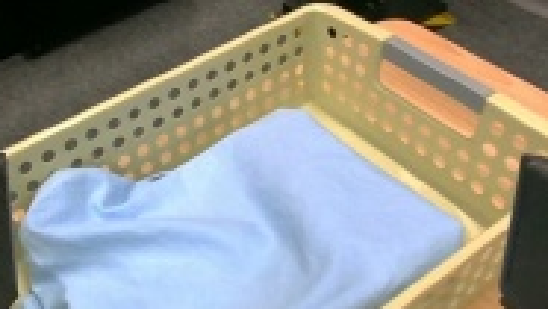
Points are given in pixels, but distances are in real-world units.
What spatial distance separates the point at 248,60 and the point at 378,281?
7.86 inches

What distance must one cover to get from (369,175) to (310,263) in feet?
0.24

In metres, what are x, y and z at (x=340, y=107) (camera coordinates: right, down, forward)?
(0.047, -0.035, 0.476)

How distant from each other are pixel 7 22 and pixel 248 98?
3.586 feet

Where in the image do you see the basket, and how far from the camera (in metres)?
(405, 110), 0.429 metres

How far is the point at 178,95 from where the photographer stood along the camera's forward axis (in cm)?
41.5

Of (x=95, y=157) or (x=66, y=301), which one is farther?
(x=95, y=157)

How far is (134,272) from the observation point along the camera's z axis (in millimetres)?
349

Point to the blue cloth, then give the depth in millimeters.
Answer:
(228,266), 338 millimeters

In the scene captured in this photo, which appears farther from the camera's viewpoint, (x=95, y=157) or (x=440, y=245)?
(x=95, y=157)

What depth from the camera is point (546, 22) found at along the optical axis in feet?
5.34

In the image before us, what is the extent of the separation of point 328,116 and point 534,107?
0.15 metres

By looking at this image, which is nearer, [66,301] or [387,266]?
[387,266]

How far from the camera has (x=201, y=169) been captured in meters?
0.41

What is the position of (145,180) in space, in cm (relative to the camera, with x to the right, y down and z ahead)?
(-8.4, 1.7, 41.0)

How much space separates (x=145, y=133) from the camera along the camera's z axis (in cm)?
41.2

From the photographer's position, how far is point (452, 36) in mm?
1594

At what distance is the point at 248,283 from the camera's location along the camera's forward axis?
0.33 metres

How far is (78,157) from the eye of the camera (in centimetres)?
38.6
